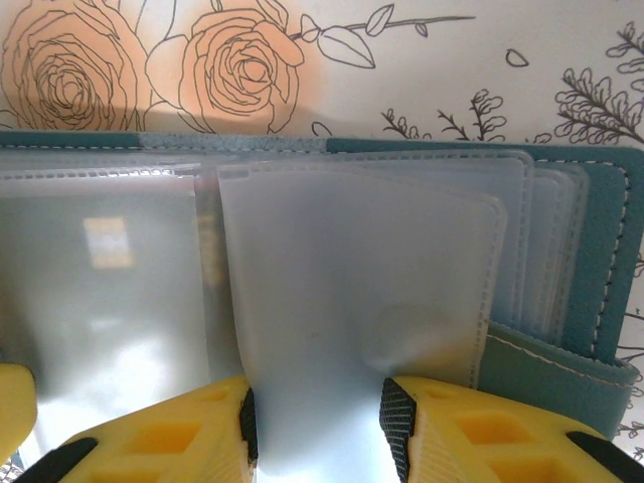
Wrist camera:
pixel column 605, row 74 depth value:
2.6 inches.
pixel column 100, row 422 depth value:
3.8 inches.
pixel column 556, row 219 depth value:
2.6 inches.
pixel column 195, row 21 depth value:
3.1 inches.
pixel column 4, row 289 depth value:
3.3 inches.
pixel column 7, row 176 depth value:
3.1 inches.
